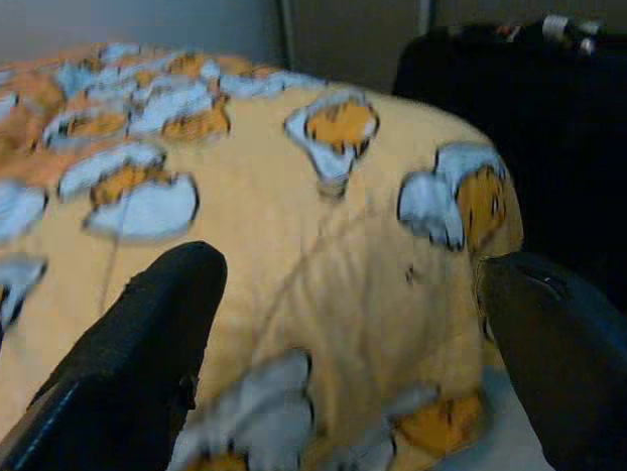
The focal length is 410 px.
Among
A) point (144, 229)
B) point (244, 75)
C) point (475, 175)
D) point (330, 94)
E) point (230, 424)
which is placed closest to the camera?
point (230, 424)

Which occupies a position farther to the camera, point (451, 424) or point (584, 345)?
point (451, 424)

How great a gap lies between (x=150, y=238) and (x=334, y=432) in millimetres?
290

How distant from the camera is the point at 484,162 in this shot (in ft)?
1.927

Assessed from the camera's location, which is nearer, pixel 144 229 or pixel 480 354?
pixel 144 229

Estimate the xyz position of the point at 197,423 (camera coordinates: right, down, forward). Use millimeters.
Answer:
(-99, 160, 350)

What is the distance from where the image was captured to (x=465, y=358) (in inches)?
22.55

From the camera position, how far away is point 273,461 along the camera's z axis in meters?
0.393

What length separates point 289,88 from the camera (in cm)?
75.2

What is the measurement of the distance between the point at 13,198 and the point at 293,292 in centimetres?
39.3

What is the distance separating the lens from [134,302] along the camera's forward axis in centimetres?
7.1

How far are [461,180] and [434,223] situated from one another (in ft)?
0.294

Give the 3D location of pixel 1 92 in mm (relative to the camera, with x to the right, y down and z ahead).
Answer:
(-714, -328, 952)

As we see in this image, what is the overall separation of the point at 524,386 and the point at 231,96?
0.747m

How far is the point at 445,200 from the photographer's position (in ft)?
1.699

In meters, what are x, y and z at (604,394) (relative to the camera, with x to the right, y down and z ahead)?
(0.045, 0.024, 0.062)

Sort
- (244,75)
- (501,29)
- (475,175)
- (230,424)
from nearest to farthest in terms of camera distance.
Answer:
(230,424)
(475,175)
(244,75)
(501,29)

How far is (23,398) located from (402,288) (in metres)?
0.361

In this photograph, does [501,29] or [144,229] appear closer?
[144,229]

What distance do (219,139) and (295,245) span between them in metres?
0.258

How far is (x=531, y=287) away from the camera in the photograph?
82 mm

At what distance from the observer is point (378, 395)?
0.485 metres

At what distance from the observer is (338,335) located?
1.410 feet
